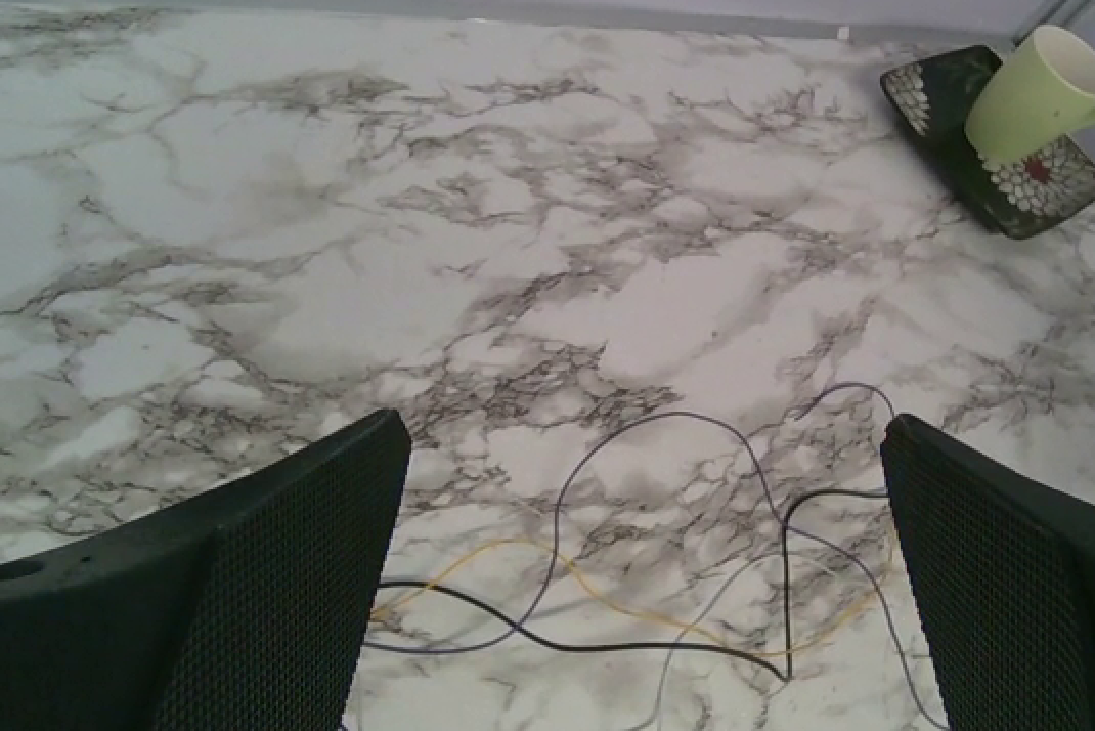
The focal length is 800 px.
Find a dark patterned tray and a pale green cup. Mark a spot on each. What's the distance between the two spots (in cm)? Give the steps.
Dark patterned tray: pixel (1026, 197), depth: about 72.7 cm
Pale green cup: pixel (1053, 89), depth: about 65.1 cm
Gap in the image plane: about 7.8 cm
Depth gap = 72.7 - 65.1 = 7.6 cm
Straight-line distance = sqrt(gap in the image plane^2 + depth gap^2) = sqrt(7.8^2 + 7.6^2) = 10.9 cm
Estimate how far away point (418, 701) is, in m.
0.364
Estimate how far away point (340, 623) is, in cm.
11.9
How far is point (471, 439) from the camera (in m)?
0.434
